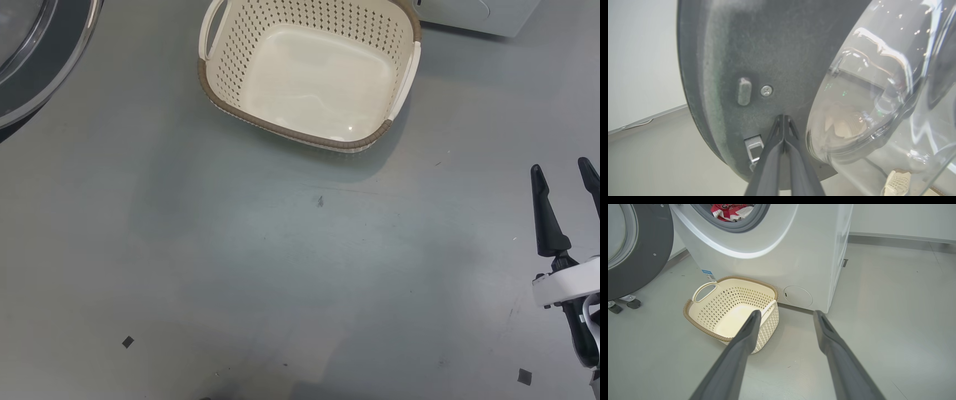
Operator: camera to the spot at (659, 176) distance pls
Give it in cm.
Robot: 40.0 cm
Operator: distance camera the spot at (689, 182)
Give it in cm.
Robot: 40.9 cm
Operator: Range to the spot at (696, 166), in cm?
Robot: 44.7 cm
